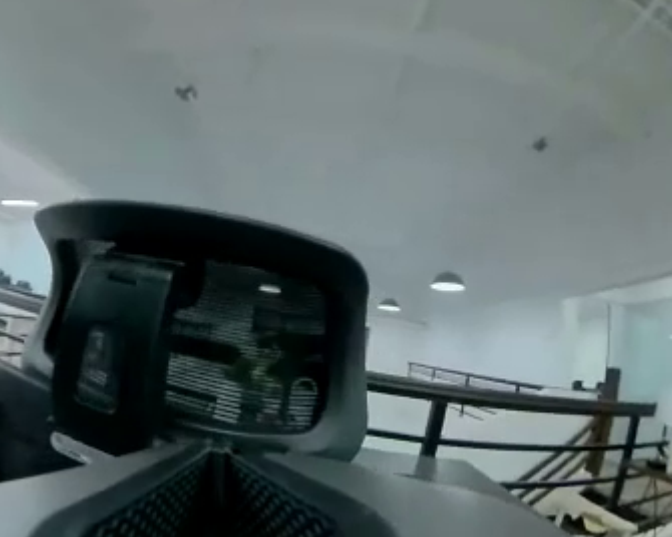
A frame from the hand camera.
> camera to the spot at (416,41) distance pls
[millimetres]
about 2177 mm
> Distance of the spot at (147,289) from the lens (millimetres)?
about 131 mm
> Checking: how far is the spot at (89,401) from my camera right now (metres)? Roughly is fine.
about 0.11 m
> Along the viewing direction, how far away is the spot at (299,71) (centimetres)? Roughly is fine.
about 244 cm
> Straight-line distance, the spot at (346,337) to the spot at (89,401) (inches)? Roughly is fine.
about 7 in
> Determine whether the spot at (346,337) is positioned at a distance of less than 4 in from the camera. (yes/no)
no
